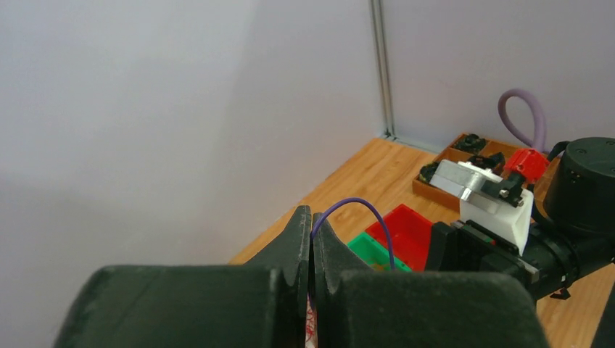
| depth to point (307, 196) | 38.0 in |
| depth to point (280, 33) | 28.7 in |
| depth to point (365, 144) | 43.4 in |
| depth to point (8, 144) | 18.6 in |
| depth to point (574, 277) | 10.1 in |
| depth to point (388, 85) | 41.1 in |
